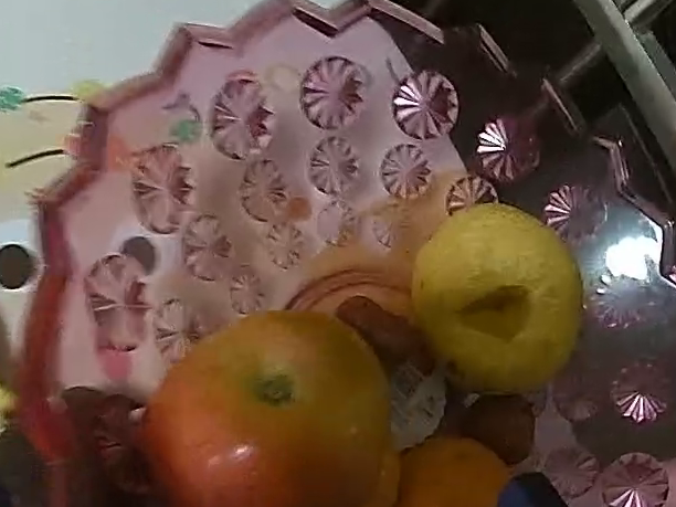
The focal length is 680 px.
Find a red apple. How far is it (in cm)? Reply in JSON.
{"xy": [264, 435], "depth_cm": 16.1}
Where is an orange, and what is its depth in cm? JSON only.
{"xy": [449, 489], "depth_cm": 21.8}
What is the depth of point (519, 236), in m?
0.23
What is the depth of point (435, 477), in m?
0.22
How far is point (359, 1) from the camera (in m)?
0.24
